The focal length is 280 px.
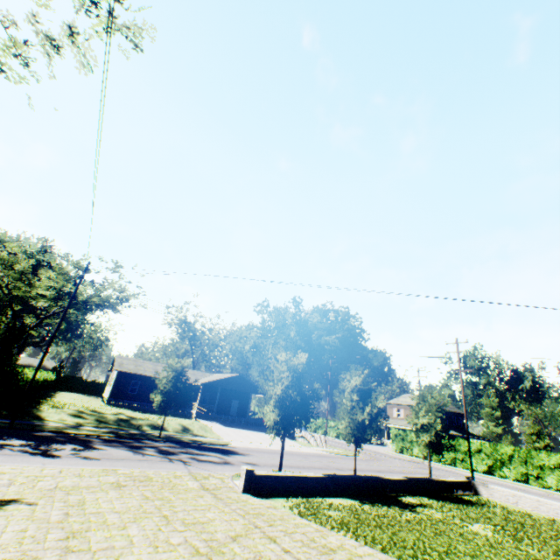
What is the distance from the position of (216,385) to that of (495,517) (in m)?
32.2

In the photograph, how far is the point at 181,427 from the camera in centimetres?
2847

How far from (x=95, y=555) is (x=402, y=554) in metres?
7.02

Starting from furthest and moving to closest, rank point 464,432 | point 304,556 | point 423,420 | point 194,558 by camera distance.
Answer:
point 464,432, point 423,420, point 304,556, point 194,558

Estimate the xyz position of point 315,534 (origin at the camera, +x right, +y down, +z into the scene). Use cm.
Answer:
(96, 690, 760)

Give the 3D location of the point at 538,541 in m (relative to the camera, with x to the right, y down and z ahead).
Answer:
(9.29, 9.39, 10.06)

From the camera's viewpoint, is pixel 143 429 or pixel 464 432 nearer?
pixel 143 429

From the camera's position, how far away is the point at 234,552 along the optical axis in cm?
589

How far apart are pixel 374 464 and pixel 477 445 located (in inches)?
658

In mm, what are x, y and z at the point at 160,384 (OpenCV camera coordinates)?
(-10004, 8758, 23453)

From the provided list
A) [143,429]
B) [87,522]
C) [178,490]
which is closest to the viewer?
[87,522]

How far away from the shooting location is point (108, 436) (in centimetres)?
1984

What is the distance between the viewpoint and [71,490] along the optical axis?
9523 millimetres

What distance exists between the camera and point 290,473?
1340 cm

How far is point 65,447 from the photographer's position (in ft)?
49.2

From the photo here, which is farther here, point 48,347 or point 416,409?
point 416,409

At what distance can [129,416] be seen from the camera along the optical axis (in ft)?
92.3

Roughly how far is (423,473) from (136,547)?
94.9ft

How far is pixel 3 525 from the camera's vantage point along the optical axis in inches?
239

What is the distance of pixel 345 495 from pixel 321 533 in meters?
8.14

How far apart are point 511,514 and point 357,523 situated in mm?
10918

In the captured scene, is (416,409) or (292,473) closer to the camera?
(292,473)

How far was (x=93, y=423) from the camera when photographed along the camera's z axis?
78.1 feet
